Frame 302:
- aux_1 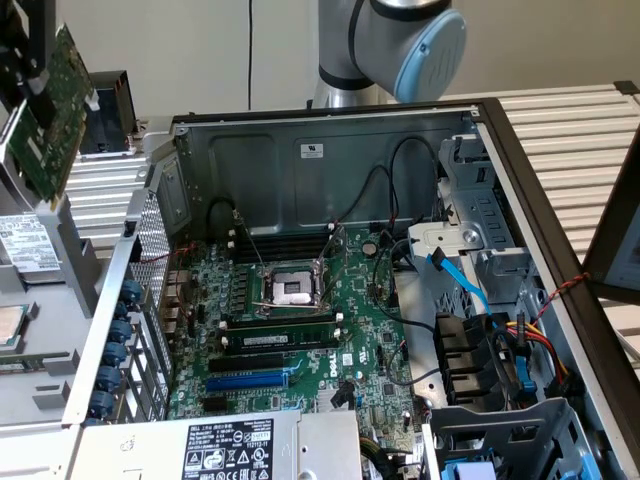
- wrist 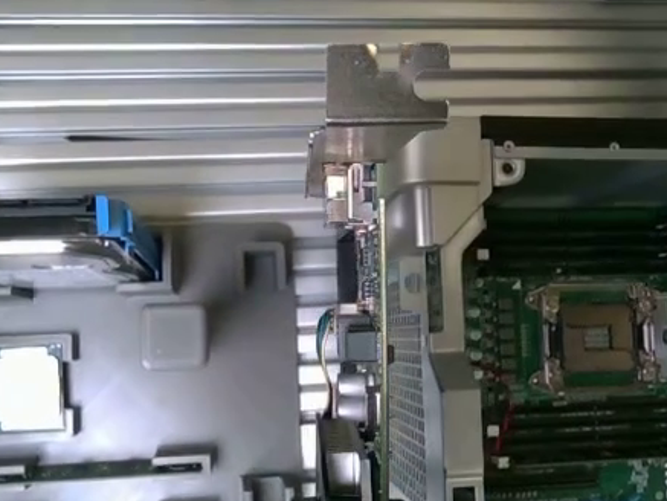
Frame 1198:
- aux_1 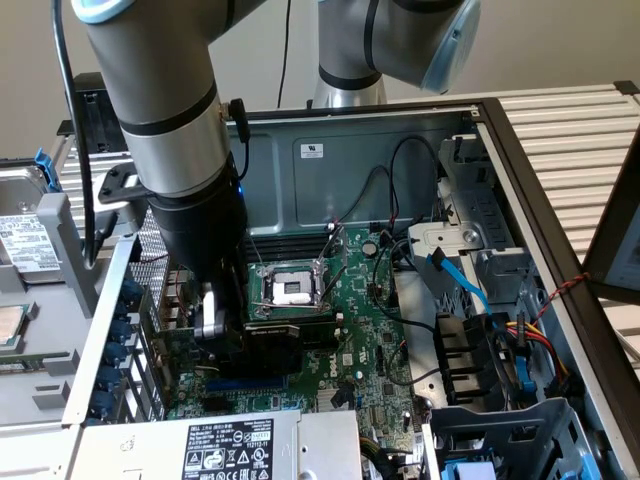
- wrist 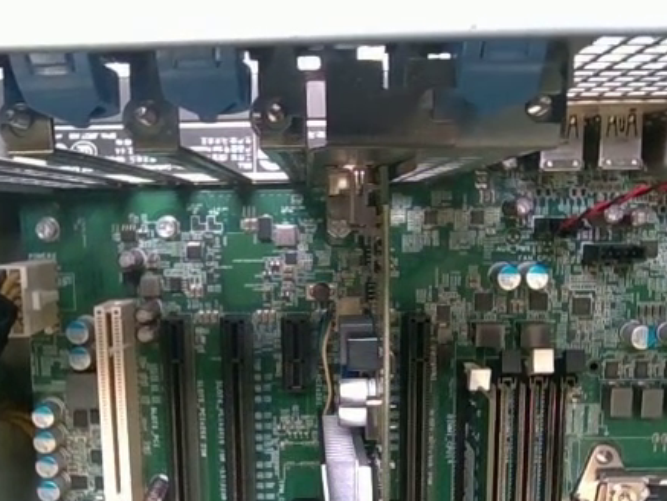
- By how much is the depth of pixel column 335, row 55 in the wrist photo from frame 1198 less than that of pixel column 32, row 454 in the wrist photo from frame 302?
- 0.271 m.
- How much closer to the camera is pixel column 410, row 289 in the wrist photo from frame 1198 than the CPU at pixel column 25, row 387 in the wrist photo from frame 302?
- 0.152 m.
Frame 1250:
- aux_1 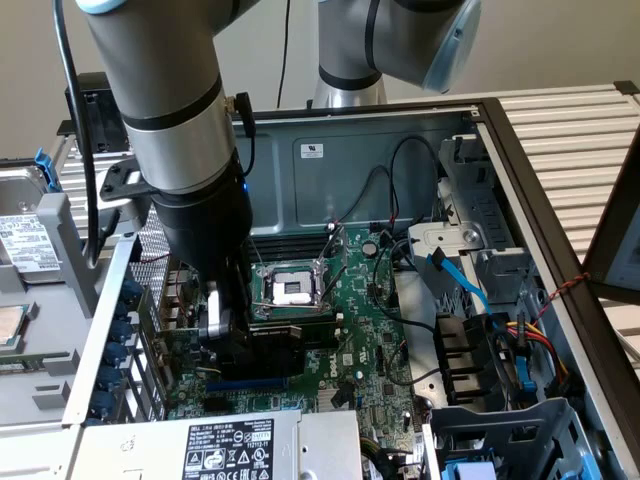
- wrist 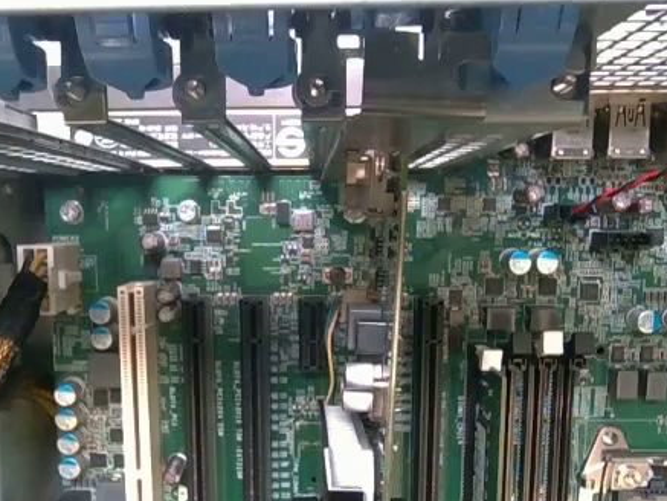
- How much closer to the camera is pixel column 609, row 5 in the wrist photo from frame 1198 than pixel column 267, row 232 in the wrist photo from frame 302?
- 0.361 m.
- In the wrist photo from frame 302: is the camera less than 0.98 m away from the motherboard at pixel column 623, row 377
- Yes.
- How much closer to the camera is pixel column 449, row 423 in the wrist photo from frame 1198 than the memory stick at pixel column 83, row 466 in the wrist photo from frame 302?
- 0.155 m.
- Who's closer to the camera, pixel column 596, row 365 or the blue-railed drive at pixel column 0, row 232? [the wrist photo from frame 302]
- The blue-railed drive at pixel column 0, row 232.
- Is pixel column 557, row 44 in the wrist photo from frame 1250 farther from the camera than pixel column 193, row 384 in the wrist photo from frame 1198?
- No.
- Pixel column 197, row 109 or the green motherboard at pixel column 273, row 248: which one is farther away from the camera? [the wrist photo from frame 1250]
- The green motherboard at pixel column 273, row 248.
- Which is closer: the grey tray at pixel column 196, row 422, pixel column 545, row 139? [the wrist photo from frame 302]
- Pixel column 545, row 139.
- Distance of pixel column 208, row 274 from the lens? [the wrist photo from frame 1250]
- 0.211 m.
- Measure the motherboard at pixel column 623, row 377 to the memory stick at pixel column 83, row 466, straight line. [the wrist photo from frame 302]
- 0.369 m.
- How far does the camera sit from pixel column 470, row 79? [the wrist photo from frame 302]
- 0.464 m.
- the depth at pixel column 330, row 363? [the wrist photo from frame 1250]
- 0.211 m.
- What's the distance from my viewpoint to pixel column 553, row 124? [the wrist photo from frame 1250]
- 0.108 m.
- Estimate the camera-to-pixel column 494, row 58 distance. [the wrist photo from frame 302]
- 0.469 m.
